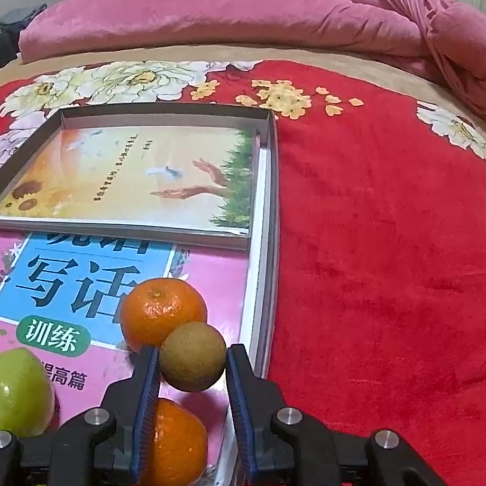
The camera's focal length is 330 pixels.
<question>If the gripper fingers can only open to 12 mm, is the brown round fruit at column 193, row 352 narrow enough to fit between them? Write 1 for yes and 0 for no.</question>
<answer>0</answer>
<question>Which way along the image's horizontal axis does the green fruit at column 11, row 391 need to go to meet the brown round fruit at column 193, row 352? Reply with left or right.</question>
<answer>right</answer>
